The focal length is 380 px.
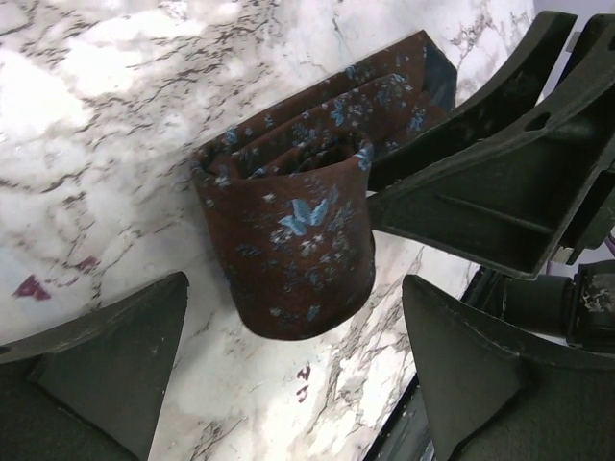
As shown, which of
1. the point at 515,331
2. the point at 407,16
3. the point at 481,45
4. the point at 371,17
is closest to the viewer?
the point at 515,331

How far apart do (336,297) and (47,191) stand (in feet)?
0.336

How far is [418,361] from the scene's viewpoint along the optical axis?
0.127m

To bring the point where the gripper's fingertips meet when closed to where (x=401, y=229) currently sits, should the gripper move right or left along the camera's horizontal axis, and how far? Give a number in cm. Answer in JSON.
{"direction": "right", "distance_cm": 4.9}

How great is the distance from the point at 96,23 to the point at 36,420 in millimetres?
124

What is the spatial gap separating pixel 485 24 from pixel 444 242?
0.301 meters

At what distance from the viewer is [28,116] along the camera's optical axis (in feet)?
0.379

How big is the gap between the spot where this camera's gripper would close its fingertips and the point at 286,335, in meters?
0.021

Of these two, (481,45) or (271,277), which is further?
(481,45)

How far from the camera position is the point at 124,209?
0.137 meters

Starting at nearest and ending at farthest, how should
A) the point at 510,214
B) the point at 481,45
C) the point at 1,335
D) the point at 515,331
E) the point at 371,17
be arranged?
1. the point at 515,331
2. the point at 1,335
3. the point at 510,214
4. the point at 371,17
5. the point at 481,45

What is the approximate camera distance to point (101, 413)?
0.288 feet

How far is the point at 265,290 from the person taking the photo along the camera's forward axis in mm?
133

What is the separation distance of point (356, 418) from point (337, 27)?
24.0cm

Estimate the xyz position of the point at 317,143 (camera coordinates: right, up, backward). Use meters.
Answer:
(0.003, 0.046, -0.188)

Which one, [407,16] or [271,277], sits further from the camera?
[407,16]

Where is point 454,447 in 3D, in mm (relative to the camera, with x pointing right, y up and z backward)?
(37, -54, -95)

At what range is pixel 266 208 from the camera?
4.60 inches

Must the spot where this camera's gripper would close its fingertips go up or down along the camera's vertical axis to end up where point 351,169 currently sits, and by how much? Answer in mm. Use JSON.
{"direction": "up", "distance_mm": 41}

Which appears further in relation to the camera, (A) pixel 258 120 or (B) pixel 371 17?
(B) pixel 371 17

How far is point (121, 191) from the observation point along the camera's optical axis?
136mm

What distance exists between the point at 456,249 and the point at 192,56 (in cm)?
14.1

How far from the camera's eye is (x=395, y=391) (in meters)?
0.275

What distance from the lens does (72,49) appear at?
12.3cm

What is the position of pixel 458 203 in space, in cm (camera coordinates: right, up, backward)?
(6.5, 1.4, -16.5)

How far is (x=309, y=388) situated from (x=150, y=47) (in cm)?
18.2

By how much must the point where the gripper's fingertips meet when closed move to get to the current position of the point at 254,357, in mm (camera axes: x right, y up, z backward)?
(-21, -41, -33)
